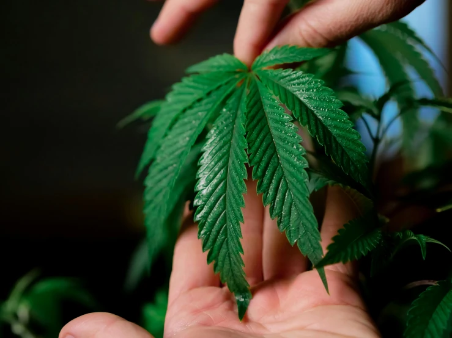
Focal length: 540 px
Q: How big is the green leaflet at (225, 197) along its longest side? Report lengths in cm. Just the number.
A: 9
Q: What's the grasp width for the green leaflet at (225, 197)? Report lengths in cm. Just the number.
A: 2
